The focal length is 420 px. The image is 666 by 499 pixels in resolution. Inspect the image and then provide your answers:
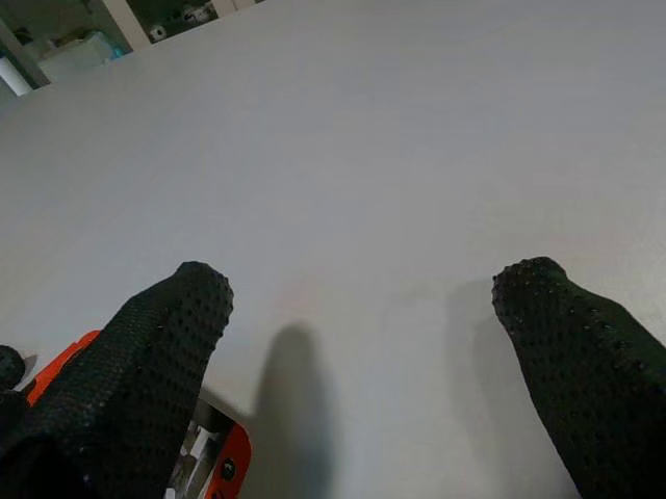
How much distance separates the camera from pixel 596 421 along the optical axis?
6.9 centimetres

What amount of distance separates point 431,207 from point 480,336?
2.11 inches

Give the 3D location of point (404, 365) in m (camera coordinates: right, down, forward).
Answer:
(0.019, 0.031, 0.109)

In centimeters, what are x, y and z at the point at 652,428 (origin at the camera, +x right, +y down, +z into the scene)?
(4.6, 2.6, 6.0)

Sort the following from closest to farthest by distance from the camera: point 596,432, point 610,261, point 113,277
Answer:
point 596,432, point 610,261, point 113,277

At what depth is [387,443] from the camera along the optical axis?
0.317 feet

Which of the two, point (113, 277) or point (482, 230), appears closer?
point (482, 230)

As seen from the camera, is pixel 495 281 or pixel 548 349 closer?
pixel 548 349

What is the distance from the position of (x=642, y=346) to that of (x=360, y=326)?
0.071 metres

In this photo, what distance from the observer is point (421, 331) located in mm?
113

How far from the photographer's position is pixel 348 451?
0.323ft

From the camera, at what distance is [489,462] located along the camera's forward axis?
8.4cm

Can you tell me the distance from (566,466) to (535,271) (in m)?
0.048

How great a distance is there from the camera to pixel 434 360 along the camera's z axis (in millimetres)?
106

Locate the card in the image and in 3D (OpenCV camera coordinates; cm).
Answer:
[225,468], at (-2.4, 5.0, 9.5)

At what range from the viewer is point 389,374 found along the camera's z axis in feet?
0.356

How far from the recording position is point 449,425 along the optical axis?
9.4cm
